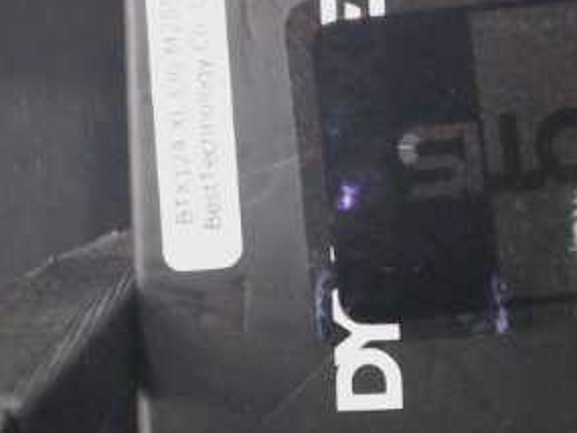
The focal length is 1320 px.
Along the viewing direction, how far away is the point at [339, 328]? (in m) About 0.120 meters
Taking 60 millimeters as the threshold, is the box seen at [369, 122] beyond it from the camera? Yes
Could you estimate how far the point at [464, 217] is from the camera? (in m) About 0.120 meters
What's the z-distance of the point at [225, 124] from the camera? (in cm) About 12.3 centimeters
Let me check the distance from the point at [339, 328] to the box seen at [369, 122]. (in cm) About 1.9 centimeters
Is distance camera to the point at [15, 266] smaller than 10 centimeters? No
